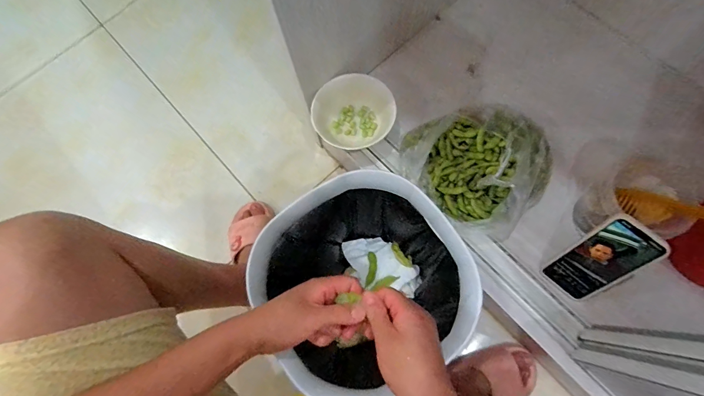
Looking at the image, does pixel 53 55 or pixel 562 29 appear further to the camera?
pixel 53 55

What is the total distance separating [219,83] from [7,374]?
0.77 m

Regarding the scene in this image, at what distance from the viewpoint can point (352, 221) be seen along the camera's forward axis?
1.907ft

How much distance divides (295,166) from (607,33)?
28.14 inches

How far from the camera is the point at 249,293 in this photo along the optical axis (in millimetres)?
453

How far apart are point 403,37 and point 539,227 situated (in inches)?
18.24

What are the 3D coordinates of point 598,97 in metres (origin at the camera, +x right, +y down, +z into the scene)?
(0.513, -0.209, 0.723)

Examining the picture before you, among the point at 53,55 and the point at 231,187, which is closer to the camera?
the point at 231,187

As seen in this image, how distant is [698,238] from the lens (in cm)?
58.3

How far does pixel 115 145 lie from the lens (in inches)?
33.86

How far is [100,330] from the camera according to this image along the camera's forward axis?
1.114 feet

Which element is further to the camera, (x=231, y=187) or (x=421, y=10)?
(x=231, y=187)

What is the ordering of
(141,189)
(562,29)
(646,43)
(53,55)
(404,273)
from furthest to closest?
1. (53,55)
2. (141,189)
3. (562,29)
4. (646,43)
5. (404,273)

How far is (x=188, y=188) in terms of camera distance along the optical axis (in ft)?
2.74

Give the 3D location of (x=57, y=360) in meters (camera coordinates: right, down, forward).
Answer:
(-0.268, 0.148, 0.316)

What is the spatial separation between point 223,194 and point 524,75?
753 mm

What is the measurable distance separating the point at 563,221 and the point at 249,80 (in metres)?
0.79

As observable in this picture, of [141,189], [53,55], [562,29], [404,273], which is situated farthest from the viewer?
[53,55]

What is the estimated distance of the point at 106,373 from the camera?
33.4 cm

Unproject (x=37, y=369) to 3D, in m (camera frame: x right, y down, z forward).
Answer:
(-0.281, 0.154, 0.311)

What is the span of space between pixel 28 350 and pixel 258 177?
56.1 cm

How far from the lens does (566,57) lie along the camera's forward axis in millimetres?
756

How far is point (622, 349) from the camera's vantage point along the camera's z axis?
1.507ft
